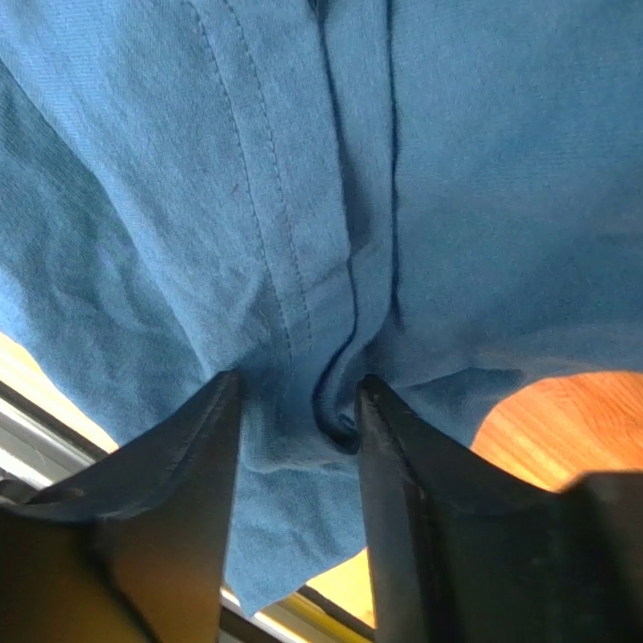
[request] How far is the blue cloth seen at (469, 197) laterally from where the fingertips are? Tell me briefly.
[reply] Roughly 1.5 inches right.
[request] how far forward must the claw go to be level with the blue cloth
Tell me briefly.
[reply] Approx. 0.7 inches.
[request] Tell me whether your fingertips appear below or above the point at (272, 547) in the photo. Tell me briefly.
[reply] The fingertips appear above the point at (272, 547) in the photo.
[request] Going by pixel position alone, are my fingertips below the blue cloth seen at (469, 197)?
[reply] Yes.
